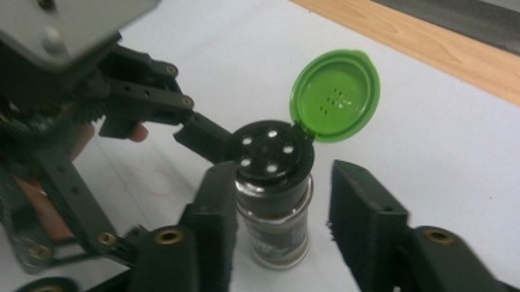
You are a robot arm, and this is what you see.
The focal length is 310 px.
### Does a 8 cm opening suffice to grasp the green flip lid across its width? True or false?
true

